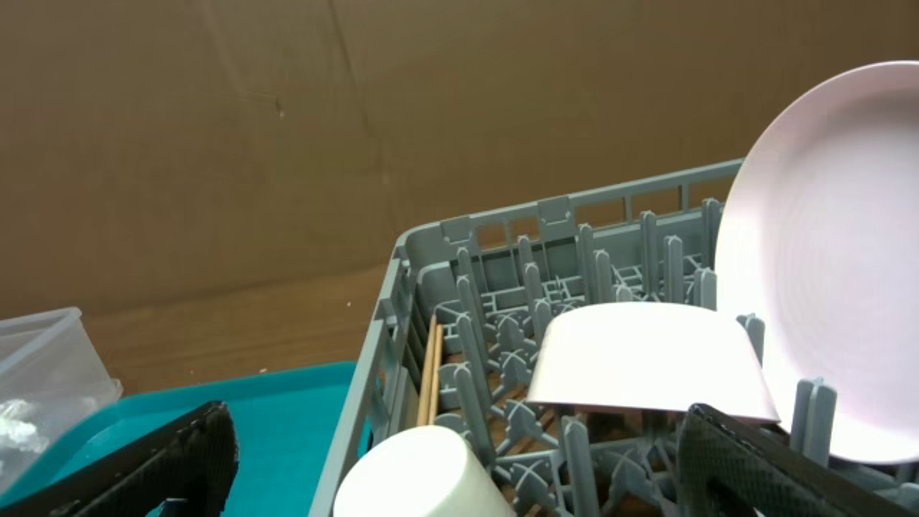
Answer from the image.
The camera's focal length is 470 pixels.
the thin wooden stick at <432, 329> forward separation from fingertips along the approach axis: 28.6 centimeters.
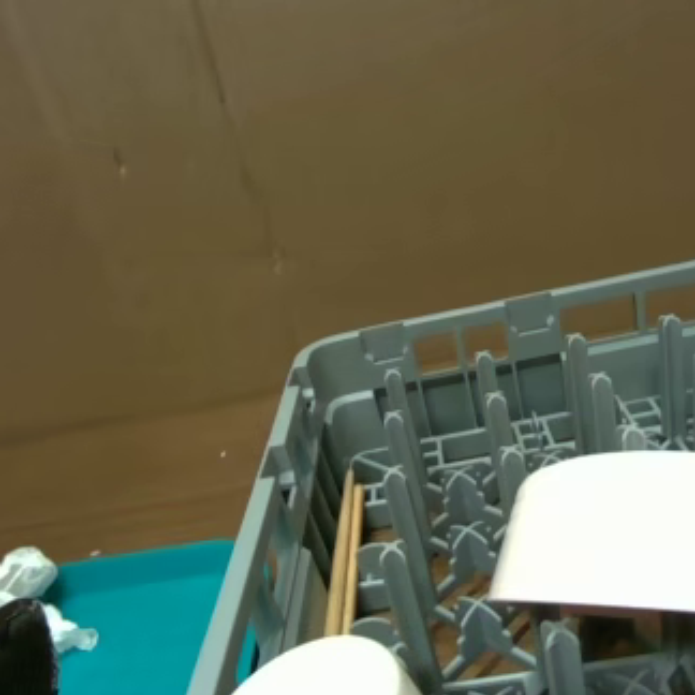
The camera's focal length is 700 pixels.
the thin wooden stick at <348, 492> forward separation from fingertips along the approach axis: 28.5 centimeters.
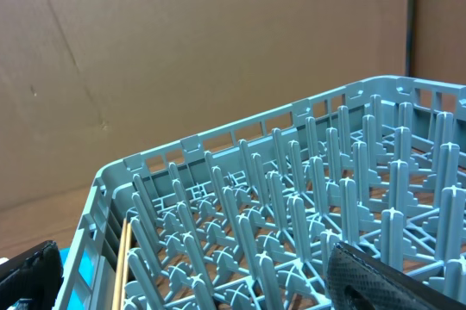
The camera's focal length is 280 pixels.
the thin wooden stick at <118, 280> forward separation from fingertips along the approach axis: 14.3 centimeters.
